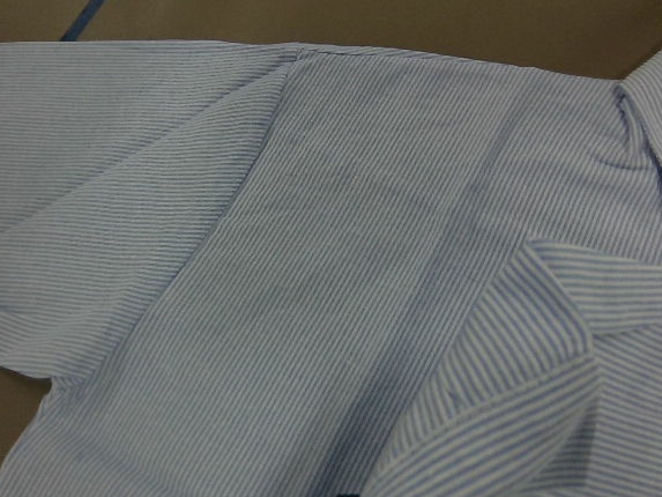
camera depth of point (117,416): 25.5 cm
farther of point (71,98) and point (364,275): Point (71,98)
point (116,61) z-depth: 32.8 cm
point (475,154) distance from viewpoint: 27.7 cm
point (418,187) depth from viewpoint: 27.7 cm
point (151,17) observed depth: 33.7 cm
true distance point (151,17) to point (475,154): 22.2 cm
